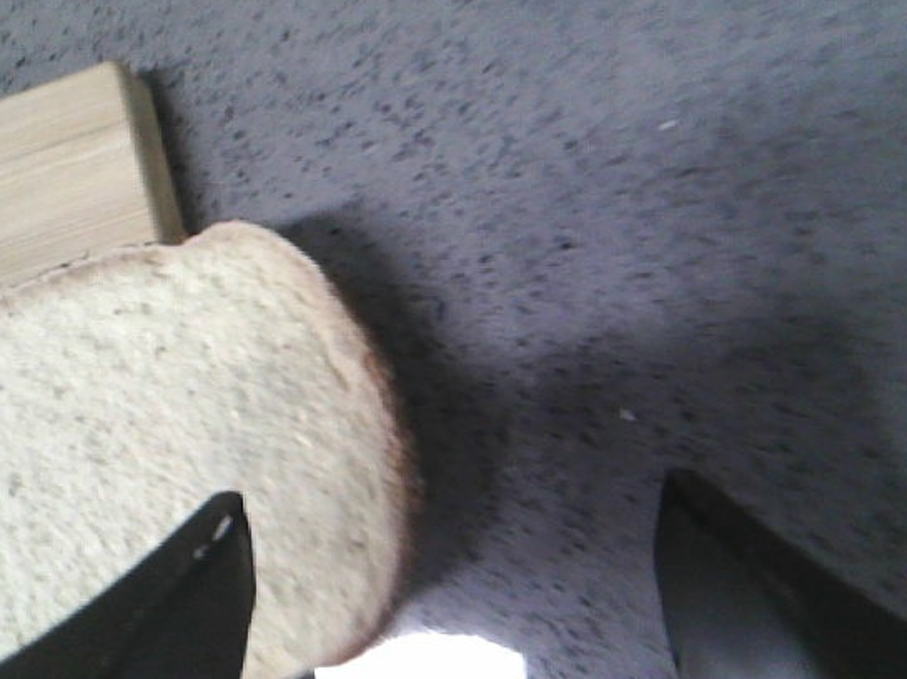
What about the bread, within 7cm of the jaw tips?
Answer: Nope.
